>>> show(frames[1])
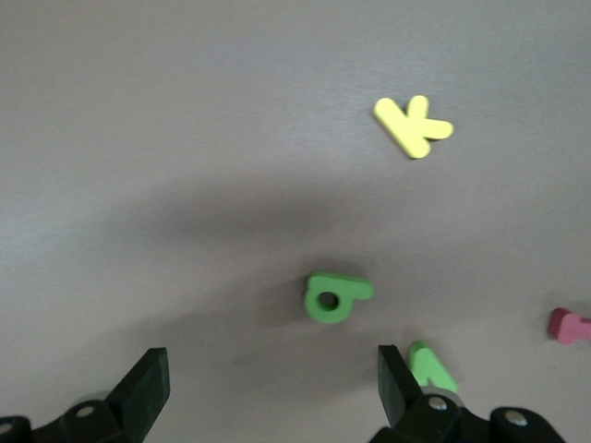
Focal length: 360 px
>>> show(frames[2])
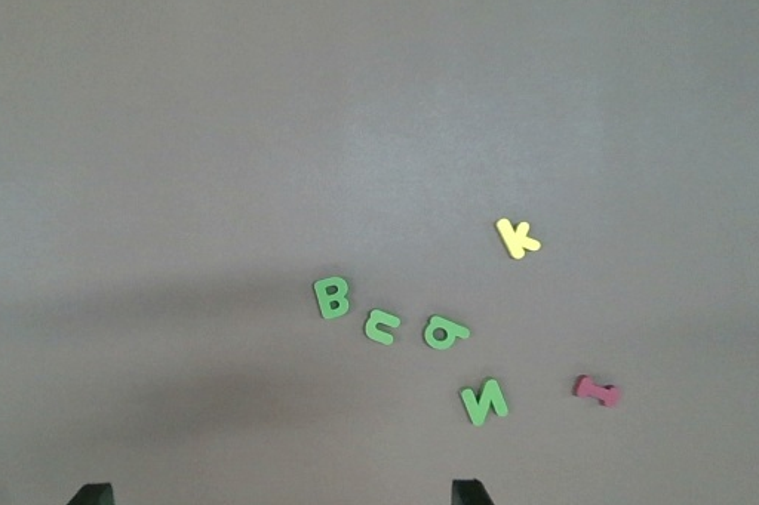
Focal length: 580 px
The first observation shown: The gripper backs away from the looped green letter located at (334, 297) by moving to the left.
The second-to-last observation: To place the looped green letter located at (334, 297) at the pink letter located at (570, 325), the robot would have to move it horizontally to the right in the image.
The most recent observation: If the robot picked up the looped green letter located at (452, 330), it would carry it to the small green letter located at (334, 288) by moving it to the left in the frame.
